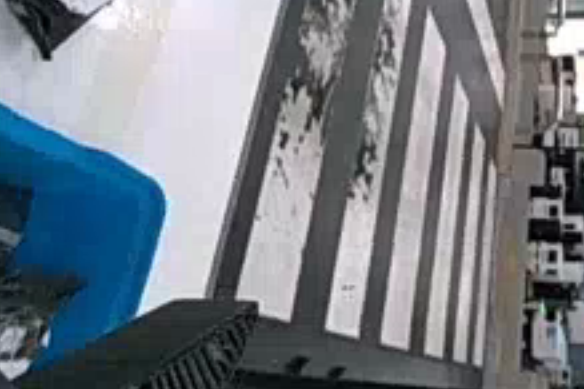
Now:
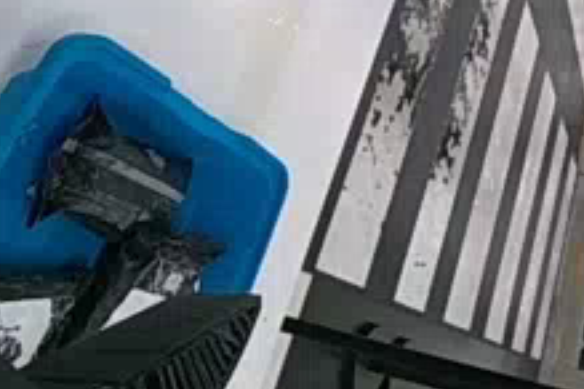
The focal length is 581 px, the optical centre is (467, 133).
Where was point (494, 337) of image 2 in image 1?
[434, 351]
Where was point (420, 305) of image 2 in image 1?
[353, 330]
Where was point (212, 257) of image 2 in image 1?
[65, 297]
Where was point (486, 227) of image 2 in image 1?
[413, 241]
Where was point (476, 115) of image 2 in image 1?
[389, 128]
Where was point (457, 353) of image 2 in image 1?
[397, 374]
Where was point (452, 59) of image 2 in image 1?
[358, 72]
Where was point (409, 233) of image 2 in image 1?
[333, 257]
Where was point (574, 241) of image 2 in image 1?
[502, 243]
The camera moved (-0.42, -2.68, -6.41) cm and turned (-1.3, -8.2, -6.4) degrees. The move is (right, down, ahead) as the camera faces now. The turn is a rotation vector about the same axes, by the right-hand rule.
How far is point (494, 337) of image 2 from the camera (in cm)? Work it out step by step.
In image 1: (434, 351)
Lens distortion: small
Corrected for the turn = (434, 351) rotated by (1.3, 8.2, 6.4) degrees = (494, 336)
Shift in y = 336 - 337 = -1 px, too small to triangulate
Estimated depth ≈ 443.7 cm
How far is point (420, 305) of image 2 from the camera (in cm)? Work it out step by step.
In image 1: (353, 330)
Lens distortion: small
Corrected for the turn = (353, 330) rotated by (1.3, 8.2, 6.4) degrees = (418, 303)
Shift in x = 418 - 420 = -2 px, too small to triangulate
Estimated depth ≈ 297.2 cm
